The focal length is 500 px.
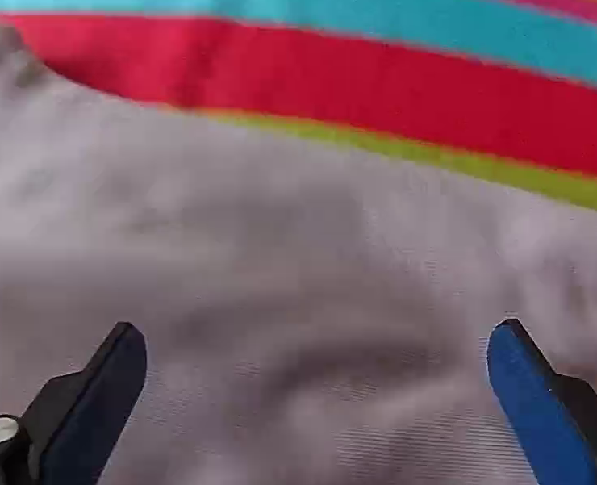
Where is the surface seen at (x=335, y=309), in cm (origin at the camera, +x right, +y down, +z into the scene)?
(1.0, 1.8, 13.5)

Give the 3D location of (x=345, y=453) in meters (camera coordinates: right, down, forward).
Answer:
(0.011, 0.052, 0.115)

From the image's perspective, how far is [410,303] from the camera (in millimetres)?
135

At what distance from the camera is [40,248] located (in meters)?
0.146

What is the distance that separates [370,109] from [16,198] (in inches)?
5.72

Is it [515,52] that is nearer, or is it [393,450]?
[393,450]

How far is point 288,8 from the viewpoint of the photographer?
0.784 feet

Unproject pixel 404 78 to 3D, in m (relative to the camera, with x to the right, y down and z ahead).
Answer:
(0.048, -0.074, 0.215)

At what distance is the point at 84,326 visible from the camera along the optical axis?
13.3cm

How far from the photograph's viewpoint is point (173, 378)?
126mm

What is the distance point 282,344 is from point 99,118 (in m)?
0.115

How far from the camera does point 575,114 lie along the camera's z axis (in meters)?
0.209

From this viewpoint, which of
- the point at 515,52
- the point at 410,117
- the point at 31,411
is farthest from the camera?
the point at 515,52

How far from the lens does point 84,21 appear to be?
0.234 m

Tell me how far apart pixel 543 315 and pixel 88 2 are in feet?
0.897

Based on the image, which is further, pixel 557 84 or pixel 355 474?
pixel 557 84

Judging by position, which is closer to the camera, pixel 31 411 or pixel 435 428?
pixel 31 411

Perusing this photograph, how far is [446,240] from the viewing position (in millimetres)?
146

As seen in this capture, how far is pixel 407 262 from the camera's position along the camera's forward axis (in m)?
0.142

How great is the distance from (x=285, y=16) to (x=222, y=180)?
122mm

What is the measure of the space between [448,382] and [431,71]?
153mm

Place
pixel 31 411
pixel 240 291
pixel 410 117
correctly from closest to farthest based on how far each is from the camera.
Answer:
pixel 31 411
pixel 240 291
pixel 410 117

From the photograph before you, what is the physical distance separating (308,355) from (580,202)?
13.5 centimetres
